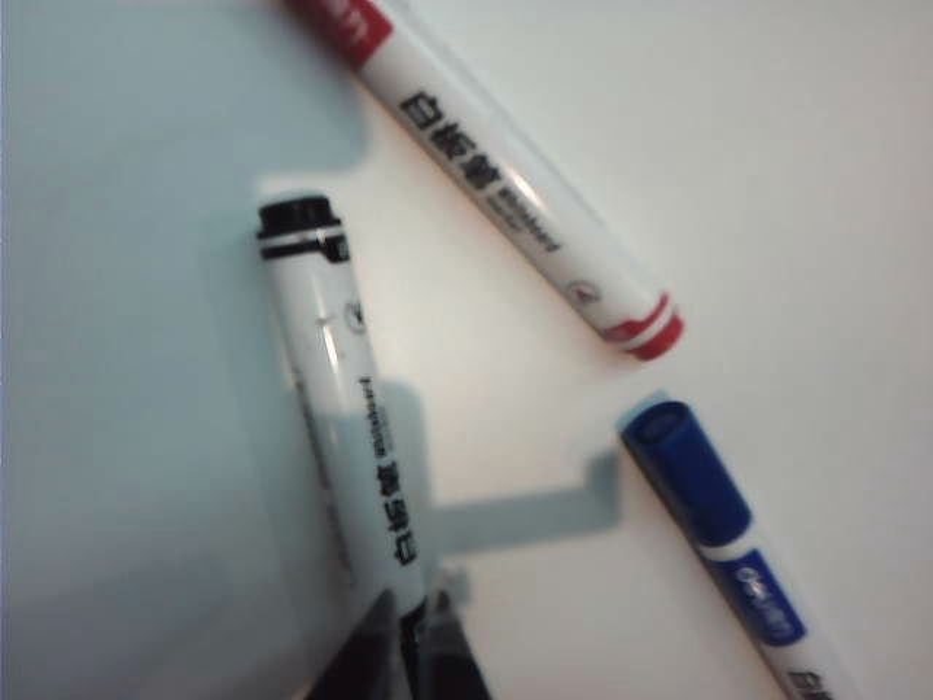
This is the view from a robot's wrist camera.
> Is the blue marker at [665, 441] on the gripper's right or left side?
right
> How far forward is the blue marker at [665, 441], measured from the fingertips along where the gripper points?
48 millimeters
